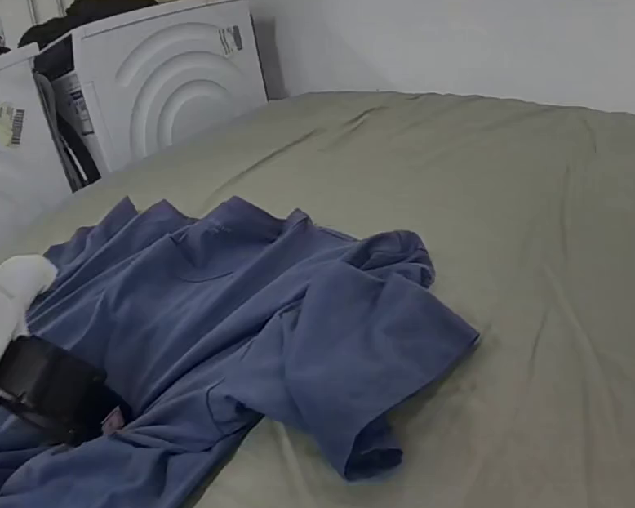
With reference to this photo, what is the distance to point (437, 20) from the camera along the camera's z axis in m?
1.07

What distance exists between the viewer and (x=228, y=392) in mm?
272

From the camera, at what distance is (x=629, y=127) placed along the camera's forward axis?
0.66m

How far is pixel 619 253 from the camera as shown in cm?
33.1

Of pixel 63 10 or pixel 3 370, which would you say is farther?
pixel 63 10

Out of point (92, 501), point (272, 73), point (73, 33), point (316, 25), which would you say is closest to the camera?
point (92, 501)

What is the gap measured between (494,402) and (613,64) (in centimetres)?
95.2

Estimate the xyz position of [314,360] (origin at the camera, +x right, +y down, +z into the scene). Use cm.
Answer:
(-0.2, 6.1, 26.3)

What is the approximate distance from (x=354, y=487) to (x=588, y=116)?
2.628 feet

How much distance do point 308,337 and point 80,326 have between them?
0.26 metres

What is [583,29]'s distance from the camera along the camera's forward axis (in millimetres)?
844

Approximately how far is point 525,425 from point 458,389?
0.05m

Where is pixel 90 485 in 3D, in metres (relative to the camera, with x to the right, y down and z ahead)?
(-0.145, 0.132, 0.241)

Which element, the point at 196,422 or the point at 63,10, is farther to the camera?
the point at 63,10

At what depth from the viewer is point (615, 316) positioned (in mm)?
268

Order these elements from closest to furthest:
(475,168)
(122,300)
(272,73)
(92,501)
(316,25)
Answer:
(92,501) → (122,300) → (475,168) → (316,25) → (272,73)

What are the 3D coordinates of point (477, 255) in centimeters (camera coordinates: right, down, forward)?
(13.1, -0.1, 36.9)

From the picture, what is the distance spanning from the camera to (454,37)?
1.06 meters

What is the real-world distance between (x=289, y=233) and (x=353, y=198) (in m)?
0.11

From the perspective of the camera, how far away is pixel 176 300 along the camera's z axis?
0.41 m

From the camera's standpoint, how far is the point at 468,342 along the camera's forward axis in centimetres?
27.5

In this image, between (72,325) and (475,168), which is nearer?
(72,325)

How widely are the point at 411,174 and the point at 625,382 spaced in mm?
389
